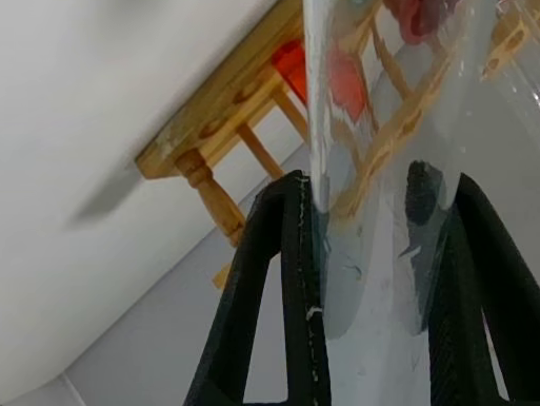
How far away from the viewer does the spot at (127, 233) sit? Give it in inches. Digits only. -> 18.9
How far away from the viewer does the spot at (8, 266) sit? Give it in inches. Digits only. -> 15.4
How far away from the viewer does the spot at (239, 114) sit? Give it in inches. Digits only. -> 14.8
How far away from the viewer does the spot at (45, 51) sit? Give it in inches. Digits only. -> 9.8
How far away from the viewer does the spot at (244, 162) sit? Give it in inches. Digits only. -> 20.3
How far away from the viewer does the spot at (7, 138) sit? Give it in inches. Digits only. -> 11.1
